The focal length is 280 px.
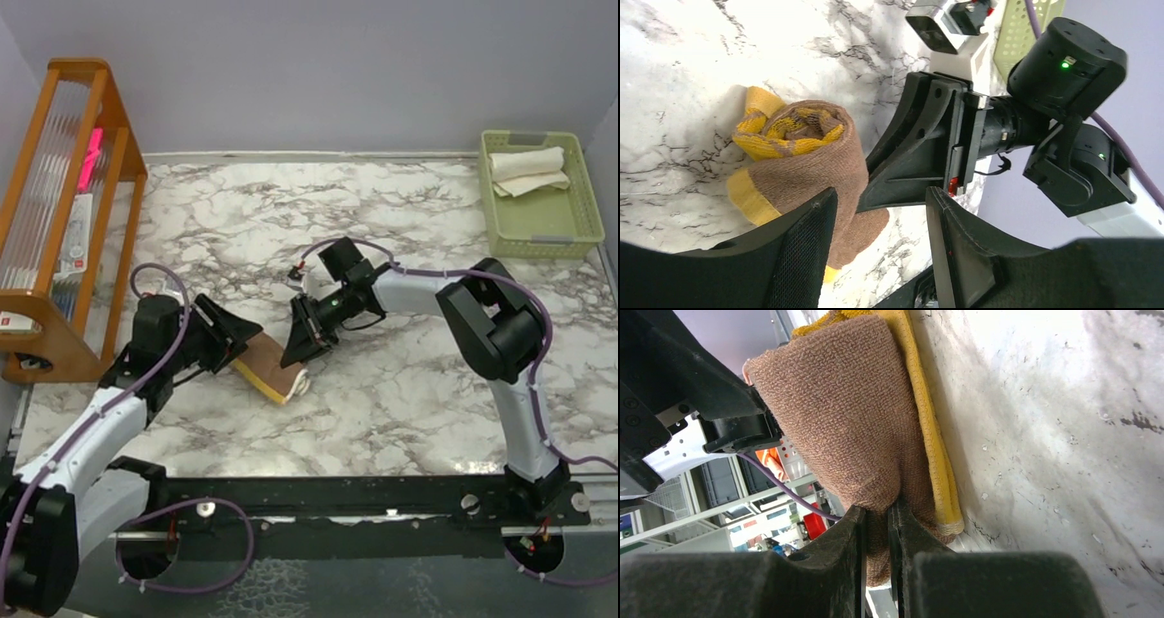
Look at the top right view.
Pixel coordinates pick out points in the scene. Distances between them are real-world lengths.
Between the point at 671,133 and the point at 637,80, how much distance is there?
2.8 centimetres

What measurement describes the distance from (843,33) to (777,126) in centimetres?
10.4

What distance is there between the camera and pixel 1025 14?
550mm

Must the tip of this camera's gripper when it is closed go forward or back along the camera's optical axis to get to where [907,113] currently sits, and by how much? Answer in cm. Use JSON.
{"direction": "forward", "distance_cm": 8.3}

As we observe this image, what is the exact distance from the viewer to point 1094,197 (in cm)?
25.0

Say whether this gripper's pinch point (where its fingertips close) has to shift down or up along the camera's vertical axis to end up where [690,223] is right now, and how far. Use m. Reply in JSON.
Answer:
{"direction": "down", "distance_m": 0.021}

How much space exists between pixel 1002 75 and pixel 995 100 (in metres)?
0.459

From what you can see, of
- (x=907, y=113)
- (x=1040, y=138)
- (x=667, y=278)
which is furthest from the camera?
(x=1040, y=138)

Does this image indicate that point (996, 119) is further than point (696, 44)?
Yes

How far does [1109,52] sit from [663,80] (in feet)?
0.941

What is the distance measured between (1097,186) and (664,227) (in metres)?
0.319

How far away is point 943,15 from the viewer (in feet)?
0.637

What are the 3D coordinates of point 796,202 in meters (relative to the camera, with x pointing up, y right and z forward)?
(-0.026, -0.056, 0.158)

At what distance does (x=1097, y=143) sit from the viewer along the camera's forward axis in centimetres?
25.5

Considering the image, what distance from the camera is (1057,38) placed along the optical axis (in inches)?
8.03

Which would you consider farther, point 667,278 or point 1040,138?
point 1040,138

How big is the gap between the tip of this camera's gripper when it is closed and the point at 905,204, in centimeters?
8.7

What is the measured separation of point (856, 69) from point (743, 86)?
0.342 feet

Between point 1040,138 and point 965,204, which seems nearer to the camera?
point 1040,138

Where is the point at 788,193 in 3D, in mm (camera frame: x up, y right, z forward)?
(-21, -60, 156)

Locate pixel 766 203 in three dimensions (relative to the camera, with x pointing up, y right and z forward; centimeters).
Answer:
(-2.5, -7.0, 15.1)

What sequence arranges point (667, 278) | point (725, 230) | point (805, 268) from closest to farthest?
point (667, 278)
point (805, 268)
point (725, 230)

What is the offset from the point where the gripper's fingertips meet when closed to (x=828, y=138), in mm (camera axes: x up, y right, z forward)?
(30, -32, 16)

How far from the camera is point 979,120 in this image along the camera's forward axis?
0.213 metres

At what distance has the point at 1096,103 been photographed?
0.220m

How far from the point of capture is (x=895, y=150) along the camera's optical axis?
0.219 metres

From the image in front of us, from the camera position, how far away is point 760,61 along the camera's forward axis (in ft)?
0.574
